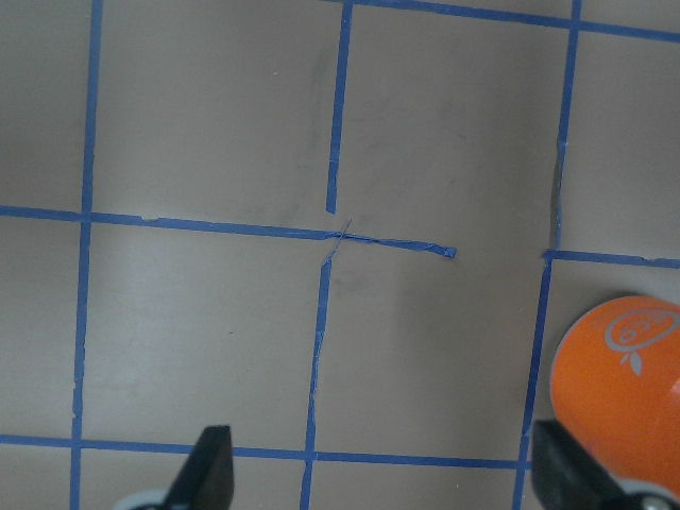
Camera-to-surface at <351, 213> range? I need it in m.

0.508

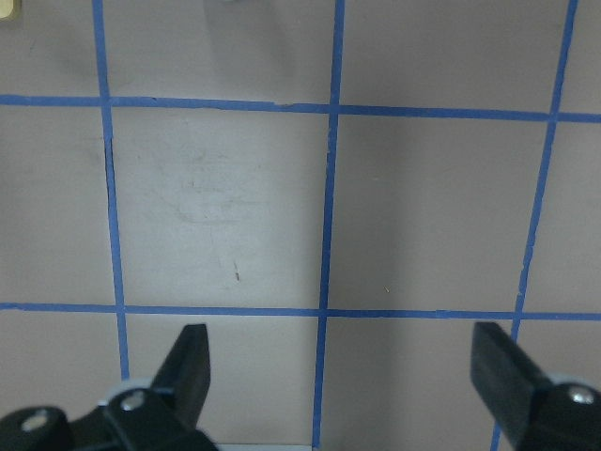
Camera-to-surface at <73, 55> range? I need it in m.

0.442

